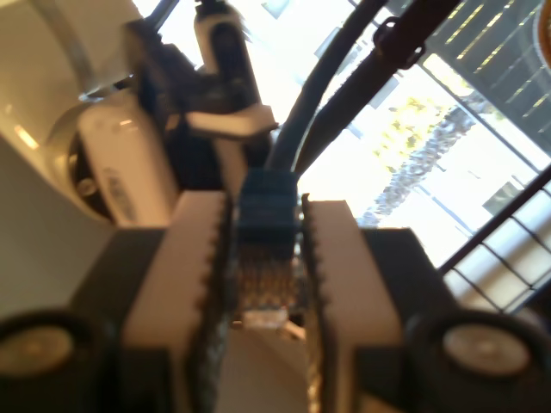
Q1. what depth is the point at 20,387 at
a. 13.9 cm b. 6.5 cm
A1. b.

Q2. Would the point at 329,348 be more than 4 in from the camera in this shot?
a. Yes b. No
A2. b.

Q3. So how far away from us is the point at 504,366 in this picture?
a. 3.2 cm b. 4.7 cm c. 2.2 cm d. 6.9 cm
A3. d.

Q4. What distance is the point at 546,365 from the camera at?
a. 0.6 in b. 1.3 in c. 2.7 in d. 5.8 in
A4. c.

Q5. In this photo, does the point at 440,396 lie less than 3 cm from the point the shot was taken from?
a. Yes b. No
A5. b.

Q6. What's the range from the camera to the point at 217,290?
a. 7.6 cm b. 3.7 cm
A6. a.

